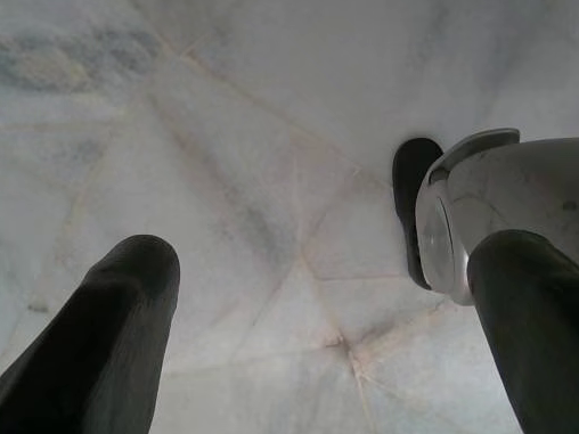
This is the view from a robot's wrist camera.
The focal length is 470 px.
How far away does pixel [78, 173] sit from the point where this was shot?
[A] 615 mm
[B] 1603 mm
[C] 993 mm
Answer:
A
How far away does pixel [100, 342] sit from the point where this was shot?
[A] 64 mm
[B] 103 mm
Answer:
A
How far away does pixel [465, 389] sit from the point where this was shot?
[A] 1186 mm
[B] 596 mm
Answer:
B
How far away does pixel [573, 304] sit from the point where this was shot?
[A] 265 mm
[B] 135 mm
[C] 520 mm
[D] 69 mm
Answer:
D
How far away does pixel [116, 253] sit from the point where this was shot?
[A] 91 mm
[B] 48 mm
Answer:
A
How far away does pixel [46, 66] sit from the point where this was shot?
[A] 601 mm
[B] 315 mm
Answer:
A
